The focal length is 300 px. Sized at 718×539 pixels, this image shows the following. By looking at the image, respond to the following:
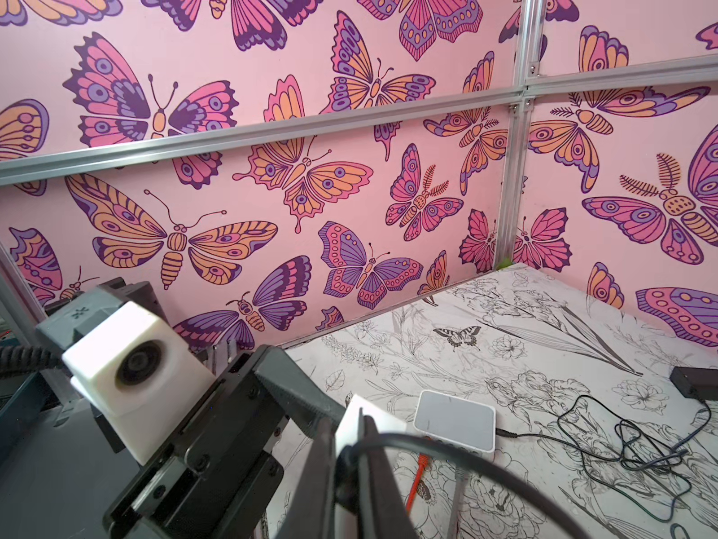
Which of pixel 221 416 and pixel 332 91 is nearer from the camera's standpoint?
pixel 221 416

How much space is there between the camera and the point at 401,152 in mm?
644

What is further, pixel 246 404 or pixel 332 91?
pixel 332 91

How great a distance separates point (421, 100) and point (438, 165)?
142mm

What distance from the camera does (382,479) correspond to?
0.231 ft

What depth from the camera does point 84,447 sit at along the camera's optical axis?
17.85 inches

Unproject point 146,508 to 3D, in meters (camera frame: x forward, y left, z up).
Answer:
(0.144, 0.103, -0.108)

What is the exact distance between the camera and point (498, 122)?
0.713 meters

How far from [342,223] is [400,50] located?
0.326 meters

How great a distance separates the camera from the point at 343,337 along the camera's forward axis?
2.065ft

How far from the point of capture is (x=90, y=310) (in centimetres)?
12.4

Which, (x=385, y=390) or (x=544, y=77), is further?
(x=544, y=77)

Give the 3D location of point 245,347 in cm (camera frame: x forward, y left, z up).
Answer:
(67.1, 25.6, -16.3)

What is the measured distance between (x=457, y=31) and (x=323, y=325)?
643 millimetres

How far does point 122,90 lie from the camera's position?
17.07 inches

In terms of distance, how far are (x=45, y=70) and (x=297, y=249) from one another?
44.4 cm

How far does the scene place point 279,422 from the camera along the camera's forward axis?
0.200m

